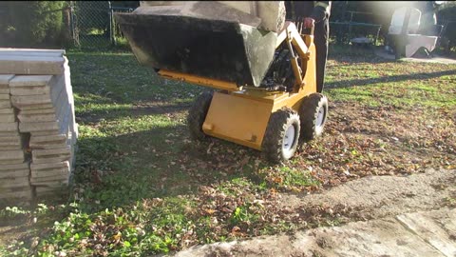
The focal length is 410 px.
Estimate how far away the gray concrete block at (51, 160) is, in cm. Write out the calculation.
Opposite edges: (32, 162), (70, 157)
Physical span ≈ 34.7 cm
Span in pixels = √((70 - 32)² + (162 - 157)²) = 38 px
Distance = focal length · physical span / span in pixels = 410 · 34.7 / 38 = 374.4 cm
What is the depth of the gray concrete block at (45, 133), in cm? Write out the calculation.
Opposite edges: (30, 134), (59, 132)
Physical span ≈ 26.0 cm
Span in pixels = √((59 - 30)² + (134 - 132)²) = 29 px
Distance = focal length · physical span / span in pixels = 410 · 26.0 / 29 = 367.6 cm
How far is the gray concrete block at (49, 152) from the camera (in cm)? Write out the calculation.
Opposite edges: (32, 154), (71, 150)
Physical span ≈ 36.3 cm
Span in pixels = √((71 - 32)² + (154 - 150)²) = 39 px
Distance = focal length · physical span / span in pixels = 410 · 36.3 / 39 = 381.6 cm
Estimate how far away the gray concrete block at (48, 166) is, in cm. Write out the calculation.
Opposite edges: (30, 165), (70, 165)
Physical span ≈ 36.9 cm
Span in pixels = 70 - 30 = 40 px
Distance = focal length · physical span / span in pixels = 410 · 36.9 / 40 = 378.2 cm
